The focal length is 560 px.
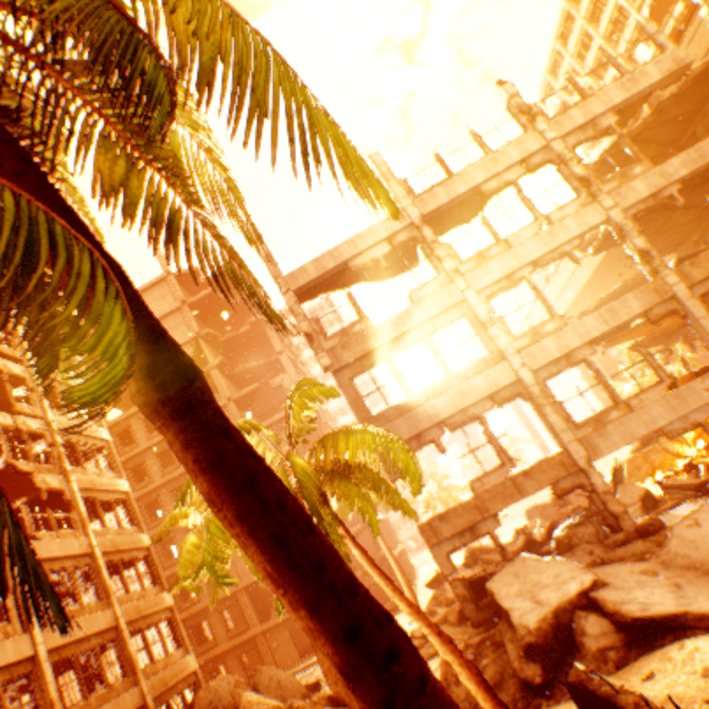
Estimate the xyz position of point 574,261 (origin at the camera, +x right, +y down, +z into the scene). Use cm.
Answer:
(664, -287, 1843)

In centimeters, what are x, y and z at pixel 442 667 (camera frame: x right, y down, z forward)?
(217, 811, 1481)

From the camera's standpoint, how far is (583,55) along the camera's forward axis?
66993 mm

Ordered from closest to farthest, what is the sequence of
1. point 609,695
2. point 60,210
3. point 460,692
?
1. point 60,210
2. point 609,695
3. point 460,692

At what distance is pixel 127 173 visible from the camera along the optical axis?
5.95 metres

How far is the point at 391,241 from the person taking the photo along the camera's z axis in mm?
19351

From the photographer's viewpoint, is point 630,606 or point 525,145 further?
point 525,145

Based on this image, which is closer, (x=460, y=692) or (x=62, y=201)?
(x=62, y=201)

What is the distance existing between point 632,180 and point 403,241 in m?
7.22

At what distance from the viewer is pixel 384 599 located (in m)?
46.8

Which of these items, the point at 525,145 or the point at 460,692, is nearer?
the point at 460,692

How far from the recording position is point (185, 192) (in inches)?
234

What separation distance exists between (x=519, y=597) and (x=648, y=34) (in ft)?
60.7

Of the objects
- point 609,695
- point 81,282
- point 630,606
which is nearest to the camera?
point 81,282

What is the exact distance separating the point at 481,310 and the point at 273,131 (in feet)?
45.3

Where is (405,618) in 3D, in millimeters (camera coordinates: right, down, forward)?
(2840, 15860, 34150)

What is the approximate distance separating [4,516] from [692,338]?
103 ft

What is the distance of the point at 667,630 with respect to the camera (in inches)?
466

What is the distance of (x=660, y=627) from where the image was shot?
11.9 m

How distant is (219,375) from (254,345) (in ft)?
29.1

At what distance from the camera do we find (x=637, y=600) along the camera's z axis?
1245 centimetres

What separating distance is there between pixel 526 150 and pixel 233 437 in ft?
63.8

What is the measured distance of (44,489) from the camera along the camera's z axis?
69.6 ft
